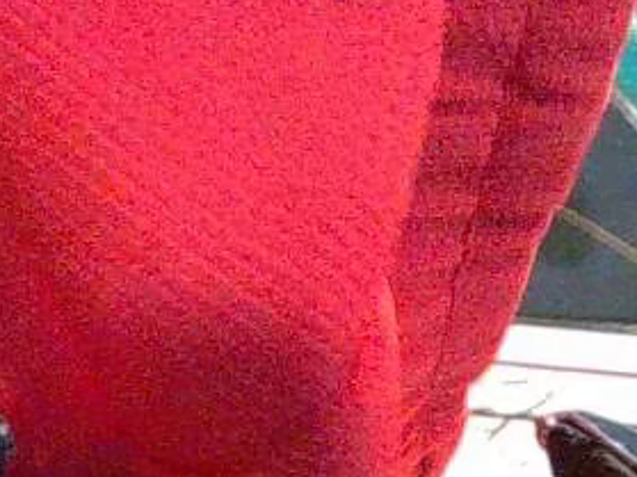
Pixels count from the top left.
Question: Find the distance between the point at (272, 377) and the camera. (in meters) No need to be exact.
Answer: Approximately 0.08 meters.

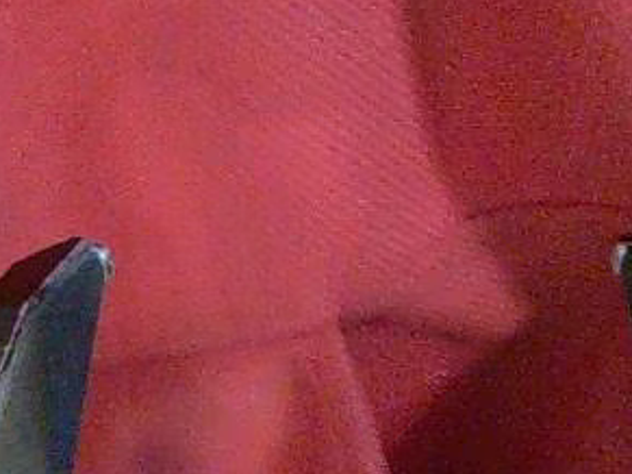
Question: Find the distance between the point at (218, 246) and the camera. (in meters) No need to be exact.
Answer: Approximately 0.12 meters.

